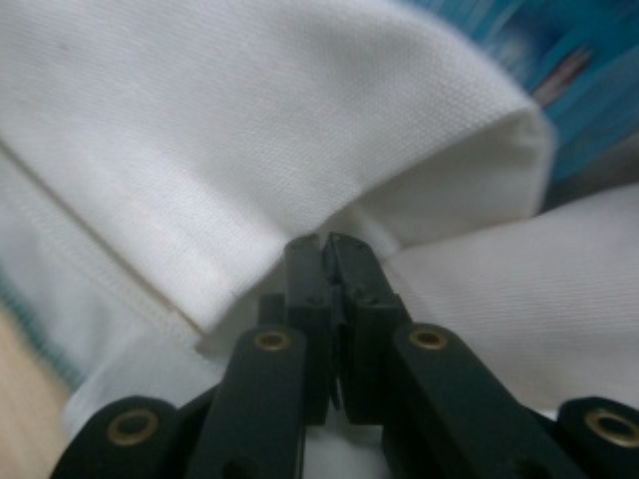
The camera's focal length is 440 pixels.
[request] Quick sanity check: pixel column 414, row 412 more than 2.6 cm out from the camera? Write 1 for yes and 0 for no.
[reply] 1
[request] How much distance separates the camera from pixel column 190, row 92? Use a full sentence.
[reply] Pixel column 190, row 92 is at a depth of 11.2 cm.
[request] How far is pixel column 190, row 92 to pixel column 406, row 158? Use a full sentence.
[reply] Pixel column 190, row 92 and pixel column 406, row 158 sit about 5.9 cm from each other.
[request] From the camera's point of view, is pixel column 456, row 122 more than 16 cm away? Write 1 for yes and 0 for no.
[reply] 0
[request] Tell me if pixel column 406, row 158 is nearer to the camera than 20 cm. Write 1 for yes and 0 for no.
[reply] 1
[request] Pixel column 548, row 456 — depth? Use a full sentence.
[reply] The camera sees pixel column 548, row 456 at a depth of 5.0 cm.
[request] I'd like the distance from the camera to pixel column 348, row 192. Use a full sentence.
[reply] From the viewpoint of this photo, pixel column 348, row 192 is 10.5 cm away.
